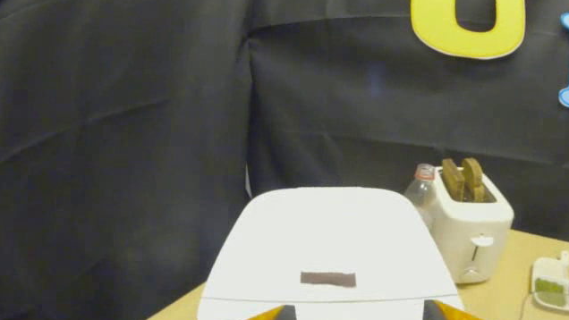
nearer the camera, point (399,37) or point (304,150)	Point (399,37).
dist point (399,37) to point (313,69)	285 mm.
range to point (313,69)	850 mm.
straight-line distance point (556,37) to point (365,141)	663 mm.
